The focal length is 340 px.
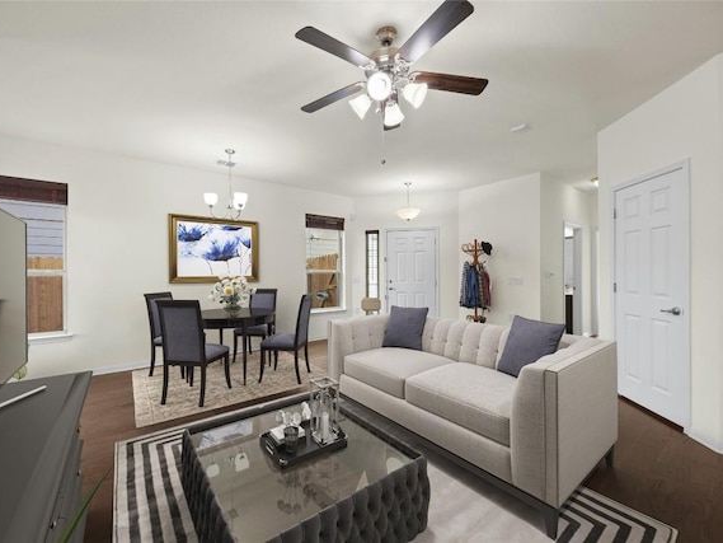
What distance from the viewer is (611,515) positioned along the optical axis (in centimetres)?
171

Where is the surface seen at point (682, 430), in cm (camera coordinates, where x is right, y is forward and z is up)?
(238, 262, -118)

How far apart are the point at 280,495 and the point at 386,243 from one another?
5.12 m

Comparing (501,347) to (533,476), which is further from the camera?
(501,347)

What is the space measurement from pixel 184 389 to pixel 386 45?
3414mm

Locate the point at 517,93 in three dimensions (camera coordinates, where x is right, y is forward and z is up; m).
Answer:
(1.22, 2.72, 1.40)

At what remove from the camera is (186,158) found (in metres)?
4.01

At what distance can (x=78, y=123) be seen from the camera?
3.04 metres

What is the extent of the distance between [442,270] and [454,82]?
14.0ft

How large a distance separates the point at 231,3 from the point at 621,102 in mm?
3090

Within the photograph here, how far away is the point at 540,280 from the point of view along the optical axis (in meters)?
4.86

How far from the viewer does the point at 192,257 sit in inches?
175

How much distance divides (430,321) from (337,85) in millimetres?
2138

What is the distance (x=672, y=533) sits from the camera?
1614 mm

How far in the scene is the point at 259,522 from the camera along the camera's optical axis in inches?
52.1

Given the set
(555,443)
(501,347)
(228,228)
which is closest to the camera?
(555,443)

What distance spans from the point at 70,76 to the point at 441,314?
18.1 ft

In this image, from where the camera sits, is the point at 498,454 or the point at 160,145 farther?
the point at 160,145

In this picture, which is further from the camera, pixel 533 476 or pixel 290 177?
pixel 290 177

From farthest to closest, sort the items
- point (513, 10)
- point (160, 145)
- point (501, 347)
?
point (160, 145) → point (501, 347) → point (513, 10)

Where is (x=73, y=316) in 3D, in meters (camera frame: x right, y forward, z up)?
(-3.25, 3.64, -0.50)

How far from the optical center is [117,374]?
3.78 m

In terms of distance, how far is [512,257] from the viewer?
17.0ft
